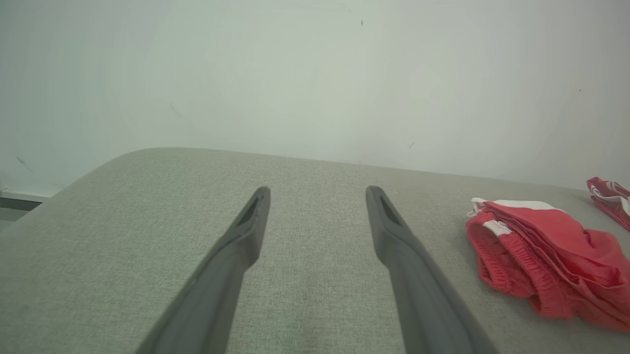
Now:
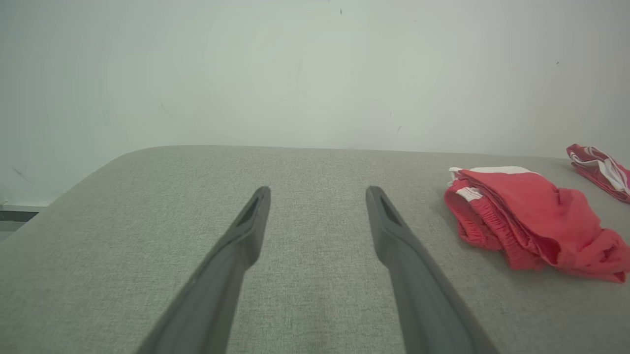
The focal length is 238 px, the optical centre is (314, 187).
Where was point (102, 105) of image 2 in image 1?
[110, 100]
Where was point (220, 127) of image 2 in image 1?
[228, 131]
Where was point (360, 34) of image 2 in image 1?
[380, 47]
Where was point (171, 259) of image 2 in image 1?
[163, 282]
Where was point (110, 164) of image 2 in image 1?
[110, 164]
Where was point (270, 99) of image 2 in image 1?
[283, 107]
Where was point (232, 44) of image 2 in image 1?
[248, 48]
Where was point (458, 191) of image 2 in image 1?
[485, 223]
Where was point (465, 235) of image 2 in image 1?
[487, 276]
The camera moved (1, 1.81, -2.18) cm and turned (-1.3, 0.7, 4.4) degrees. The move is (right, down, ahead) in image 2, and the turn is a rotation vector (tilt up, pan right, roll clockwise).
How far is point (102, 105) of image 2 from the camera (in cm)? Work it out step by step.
In image 1: (110, 100)
Lens distortion: too large to triangulate
Depth ≈ 54.6 cm
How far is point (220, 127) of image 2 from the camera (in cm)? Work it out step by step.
In image 1: (228, 131)
Lens distortion: small
Corrected for the turn = (228, 131) rotated by (1.3, -0.7, -4.4) degrees = (220, 132)
Shift in y = 132 − 127 = 5 px, too small to triangulate
Depth ≈ 59.5 cm
